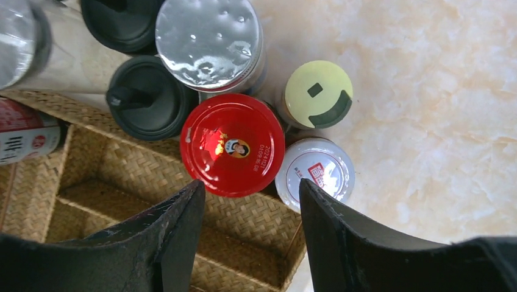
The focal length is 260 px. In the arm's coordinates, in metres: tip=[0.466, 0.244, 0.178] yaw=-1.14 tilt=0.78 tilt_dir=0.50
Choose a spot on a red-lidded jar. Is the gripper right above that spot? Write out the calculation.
Red-lidded jar: pixel (232, 143)
Going straight down, the gripper lands at: (253, 178)
Offset right in the image ≈ -0.013 m
Offset up in the image ≈ 0.021 m
Image right, in the arm's axes = (cos(yaw), sin(yaw)) = (cos(-1.14), sin(-1.14)) = (0.418, -0.909)
Image up, in the arm's axes = (-sin(yaw), cos(yaw)) = (0.909, 0.418)
Move = offset right · image right + offset up · image up = -0.013 · (0.418, -0.909) + 0.021 · (0.909, 0.418) = (0.014, 0.021) m
Target = tip + move = (0.466, 0.244) + (0.014, 0.021) = (0.480, 0.265) m
Distance to move = √(0.014² + 0.021²) = 0.025 m
Lined up (within 0.02 m)? 0.025 ≥ 0.02, so no
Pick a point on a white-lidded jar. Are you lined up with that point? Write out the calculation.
White-lidded jar: pixel (209, 30)
Going straight down, the gripper lands at: (253, 178)
Offset right in the image ≈ -0.023 m
Offset up in the image ≈ 0.082 m
Image right, in the arm's axes = (cos(yaw), sin(yaw)) = (cos(-1.14), sin(-1.14)) = (0.418, -0.909)
Image up, in the arm's axes = (-sin(yaw), cos(yaw)) = (0.909, 0.418)
Move = offset right · image right + offset up · image up = -0.023 · (0.418, -0.909) + 0.082 · (0.909, 0.418) = (0.065, 0.055) m
Target = tip + move = (0.466, 0.244) + (0.065, 0.055) = (0.531, 0.299) m
Distance to move = √(0.065² + 0.055²) = 0.085 m
Lined up (within 0.02 m)? 0.085 ≥ 0.02, so no
